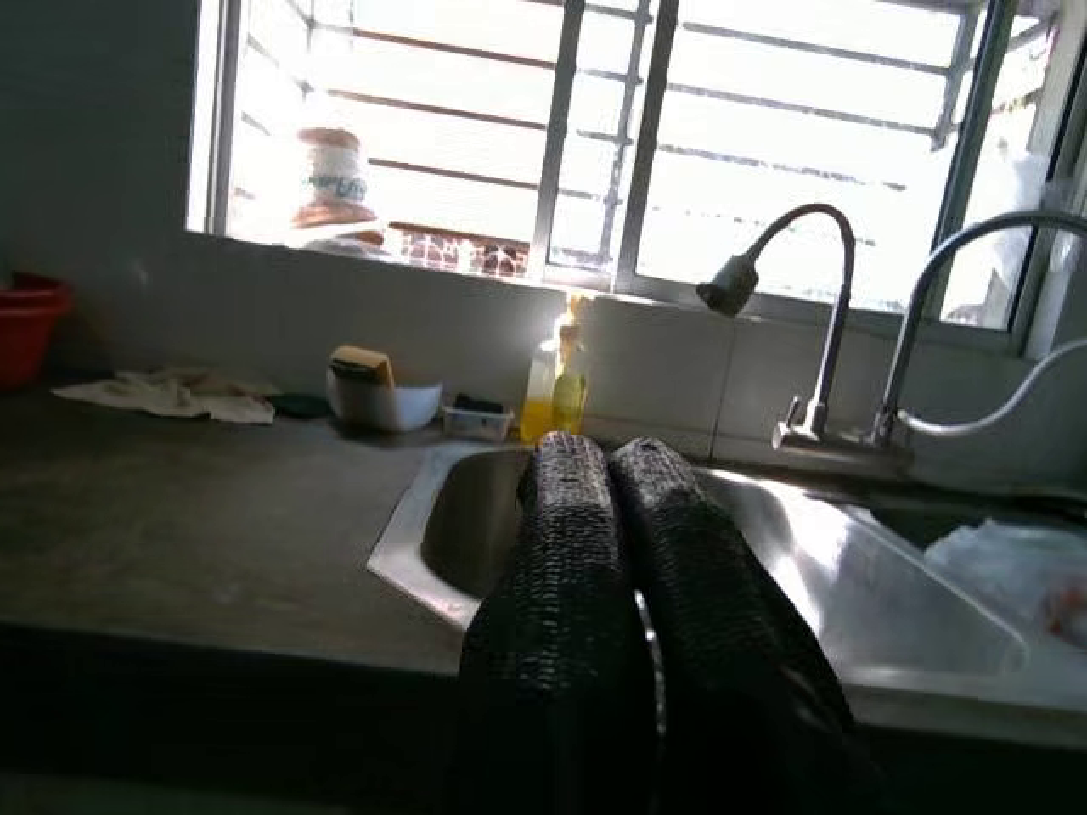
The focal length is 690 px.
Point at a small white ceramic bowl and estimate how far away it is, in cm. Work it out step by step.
Position in the image: (371, 406)
Endpoints: (328, 397), (436, 411)
Span in pixels = √((436 - 328)² + (411 - 397)²) = 109 px
True span ≈ 11.5 cm
Depth = focal length × true span / span in pixels = 690 × 11.5 / 109 = 72.8 cm
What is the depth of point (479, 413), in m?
0.766
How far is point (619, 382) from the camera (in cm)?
85.3
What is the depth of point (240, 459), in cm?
57.4
